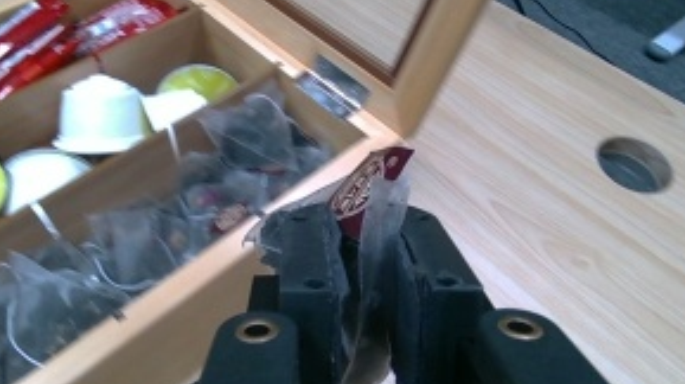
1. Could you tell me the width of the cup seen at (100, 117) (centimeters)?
4.1 centimeters.
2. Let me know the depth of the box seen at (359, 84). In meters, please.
0.259 meters.
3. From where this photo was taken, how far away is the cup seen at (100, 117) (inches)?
10.1 inches.
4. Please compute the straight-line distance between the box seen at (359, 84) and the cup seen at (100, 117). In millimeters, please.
130 millimeters.
